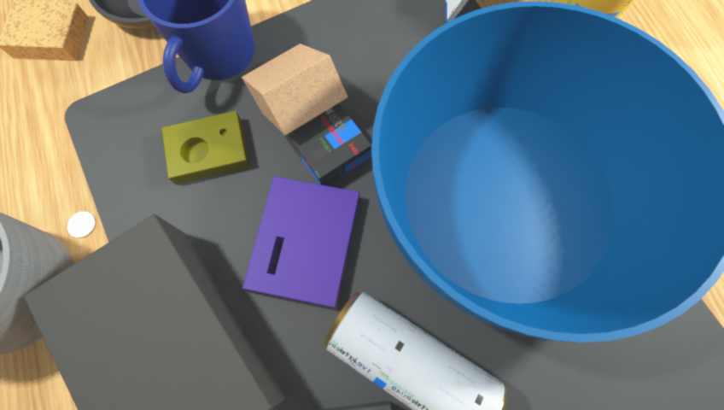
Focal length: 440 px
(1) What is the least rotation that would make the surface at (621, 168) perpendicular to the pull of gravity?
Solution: Approximately 65°.
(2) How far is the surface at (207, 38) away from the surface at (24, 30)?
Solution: Approximately 0.218 m.
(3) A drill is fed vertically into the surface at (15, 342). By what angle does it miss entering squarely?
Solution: Approximately 87°.
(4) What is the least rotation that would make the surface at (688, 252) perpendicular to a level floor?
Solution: Approximately 10°.
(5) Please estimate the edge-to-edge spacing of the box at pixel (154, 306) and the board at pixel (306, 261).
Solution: Approximately 0.018 m.
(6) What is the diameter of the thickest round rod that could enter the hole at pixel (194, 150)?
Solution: Approximately 0.026 m.
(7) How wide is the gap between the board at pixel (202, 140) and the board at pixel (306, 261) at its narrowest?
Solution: Approximately 0.030 m.
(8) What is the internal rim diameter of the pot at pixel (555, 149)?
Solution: Approximately 0.242 m.
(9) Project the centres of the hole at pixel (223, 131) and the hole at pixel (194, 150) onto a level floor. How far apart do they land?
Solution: Approximately 0.031 m.
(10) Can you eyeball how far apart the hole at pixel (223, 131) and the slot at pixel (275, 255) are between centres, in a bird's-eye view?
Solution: Approximately 0.129 m.
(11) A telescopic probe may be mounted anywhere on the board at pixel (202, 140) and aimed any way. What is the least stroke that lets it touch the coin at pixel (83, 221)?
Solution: Approximately 0.078 m.
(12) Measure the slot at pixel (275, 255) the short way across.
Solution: Approximately 0.007 m.
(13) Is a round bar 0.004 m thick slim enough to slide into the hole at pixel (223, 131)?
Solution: Yes.
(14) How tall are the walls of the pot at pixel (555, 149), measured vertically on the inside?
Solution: Approximately 0.103 m.
